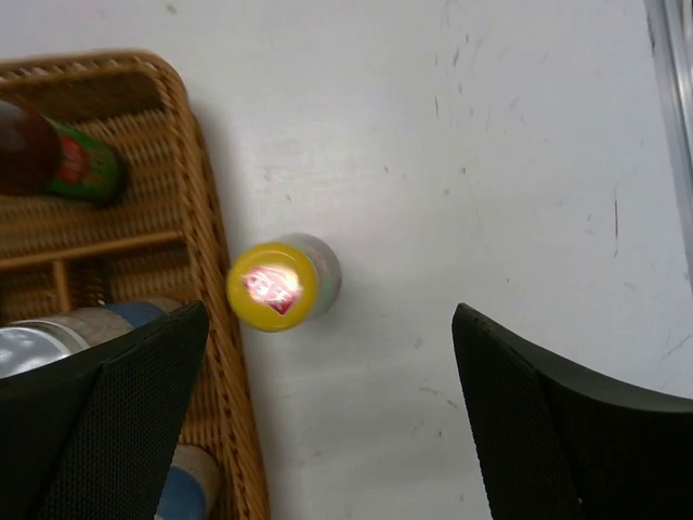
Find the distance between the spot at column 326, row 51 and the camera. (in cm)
34.2 cm
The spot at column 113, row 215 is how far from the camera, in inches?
13.0 in
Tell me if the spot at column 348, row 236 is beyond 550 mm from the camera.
No
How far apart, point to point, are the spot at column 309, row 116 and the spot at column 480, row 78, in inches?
5.6 in
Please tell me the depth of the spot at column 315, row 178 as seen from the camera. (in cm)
34.1 cm
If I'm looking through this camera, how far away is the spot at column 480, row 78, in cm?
34.4 cm
